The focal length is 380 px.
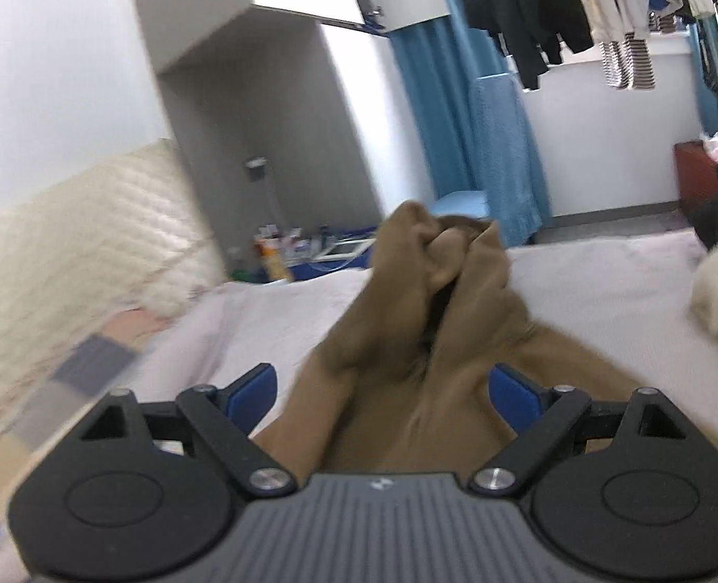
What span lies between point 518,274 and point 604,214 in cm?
188.7

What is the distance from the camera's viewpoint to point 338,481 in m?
0.06

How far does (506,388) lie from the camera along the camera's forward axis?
0.11 metres

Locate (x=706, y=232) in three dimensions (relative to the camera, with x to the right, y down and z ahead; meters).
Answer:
(0.489, -0.082, 0.373)

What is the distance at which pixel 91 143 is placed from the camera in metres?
0.95

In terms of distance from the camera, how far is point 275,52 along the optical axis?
1301 millimetres

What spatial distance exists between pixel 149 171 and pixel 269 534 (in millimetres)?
1300

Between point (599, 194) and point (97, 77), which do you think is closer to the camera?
point (97, 77)

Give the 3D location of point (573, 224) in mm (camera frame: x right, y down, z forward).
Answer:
(1289, -407, 2043)

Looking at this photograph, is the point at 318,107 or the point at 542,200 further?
the point at 542,200

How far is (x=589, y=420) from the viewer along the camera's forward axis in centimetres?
7.7

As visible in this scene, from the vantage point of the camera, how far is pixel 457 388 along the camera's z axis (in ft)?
1.28

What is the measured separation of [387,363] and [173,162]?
1.13m

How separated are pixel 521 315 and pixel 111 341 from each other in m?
0.86

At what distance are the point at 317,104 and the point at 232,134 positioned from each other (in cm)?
37.1

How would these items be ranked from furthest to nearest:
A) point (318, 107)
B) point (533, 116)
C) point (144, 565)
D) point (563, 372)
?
point (533, 116) → point (318, 107) → point (563, 372) → point (144, 565)

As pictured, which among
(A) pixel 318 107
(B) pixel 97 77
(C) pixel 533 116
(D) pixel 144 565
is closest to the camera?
(D) pixel 144 565

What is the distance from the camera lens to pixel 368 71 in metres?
1.60

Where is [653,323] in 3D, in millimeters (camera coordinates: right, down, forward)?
(356, 41, 367)

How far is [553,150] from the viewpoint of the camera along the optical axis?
6.426 feet

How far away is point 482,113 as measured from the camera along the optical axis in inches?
51.60

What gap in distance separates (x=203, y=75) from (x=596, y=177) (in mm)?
2165

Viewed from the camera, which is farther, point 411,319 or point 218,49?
point 218,49
